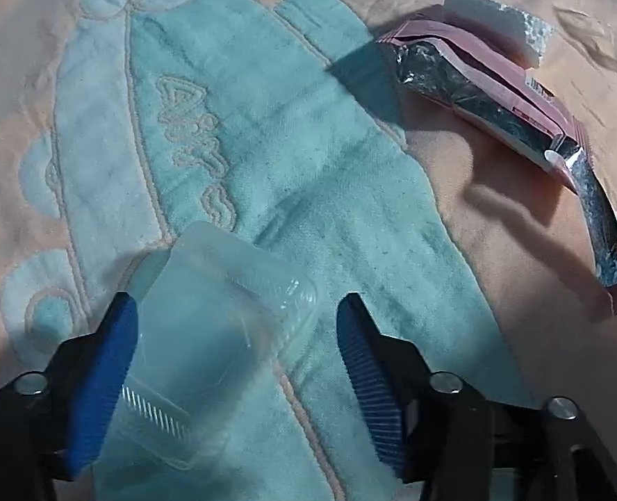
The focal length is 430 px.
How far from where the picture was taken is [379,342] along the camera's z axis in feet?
0.327

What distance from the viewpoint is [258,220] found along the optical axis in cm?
17.0

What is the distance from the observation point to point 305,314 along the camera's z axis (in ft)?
0.516

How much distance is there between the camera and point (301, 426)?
143 mm

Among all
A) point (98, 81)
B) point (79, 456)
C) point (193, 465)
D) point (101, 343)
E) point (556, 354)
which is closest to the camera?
point (79, 456)

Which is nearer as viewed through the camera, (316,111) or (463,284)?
(463,284)

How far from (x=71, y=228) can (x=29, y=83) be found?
102mm

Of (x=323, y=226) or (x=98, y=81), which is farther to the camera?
(x=98, y=81)

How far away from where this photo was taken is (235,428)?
0.140 meters

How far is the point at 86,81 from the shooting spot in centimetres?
19.1

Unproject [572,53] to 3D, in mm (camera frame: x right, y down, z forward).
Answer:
(193, -126, 237)

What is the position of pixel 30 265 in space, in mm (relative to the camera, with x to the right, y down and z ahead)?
(-115, 10, 152)

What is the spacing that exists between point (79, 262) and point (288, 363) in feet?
0.302

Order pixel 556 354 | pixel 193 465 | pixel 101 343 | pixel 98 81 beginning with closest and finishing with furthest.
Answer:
1. pixel 101 343
2. pixel 193 465
3. pixel 556 354
4. pixel 98 81

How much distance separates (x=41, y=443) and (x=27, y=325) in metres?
0.104

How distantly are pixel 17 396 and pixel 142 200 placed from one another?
0.116 meters

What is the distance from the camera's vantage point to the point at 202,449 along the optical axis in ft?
0.446

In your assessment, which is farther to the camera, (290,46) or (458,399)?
(290,46)

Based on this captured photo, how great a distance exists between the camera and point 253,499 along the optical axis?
0.131 m

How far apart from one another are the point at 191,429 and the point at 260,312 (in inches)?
1.92

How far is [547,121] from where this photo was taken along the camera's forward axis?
174 millimetres

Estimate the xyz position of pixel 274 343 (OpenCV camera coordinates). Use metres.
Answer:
(-0.012, 0.034, 0.152)

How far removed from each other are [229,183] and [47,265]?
0.280 feet
